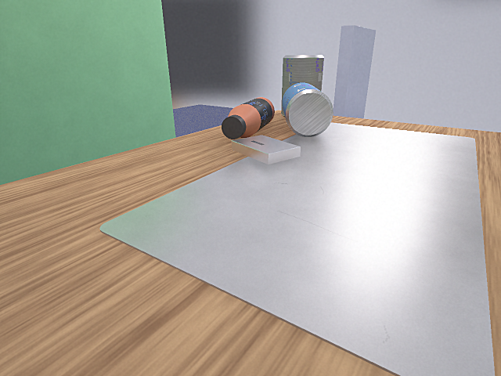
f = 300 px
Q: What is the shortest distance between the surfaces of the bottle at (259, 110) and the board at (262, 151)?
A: 1.0 centimeters
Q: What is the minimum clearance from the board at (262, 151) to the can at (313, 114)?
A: 5.1 centimeters
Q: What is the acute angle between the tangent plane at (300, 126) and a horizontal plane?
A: 90°
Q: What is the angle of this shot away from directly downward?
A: 67°
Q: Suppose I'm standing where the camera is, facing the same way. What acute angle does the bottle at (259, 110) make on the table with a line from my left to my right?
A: 72°
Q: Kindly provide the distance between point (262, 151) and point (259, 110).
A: 12.9 centimeters
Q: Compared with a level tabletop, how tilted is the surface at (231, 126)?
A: 90°
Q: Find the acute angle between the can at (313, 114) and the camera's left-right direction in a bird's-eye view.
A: 87°
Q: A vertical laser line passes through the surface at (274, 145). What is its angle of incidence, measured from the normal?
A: 0°
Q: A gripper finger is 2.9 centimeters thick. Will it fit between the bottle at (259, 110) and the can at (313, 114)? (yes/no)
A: no
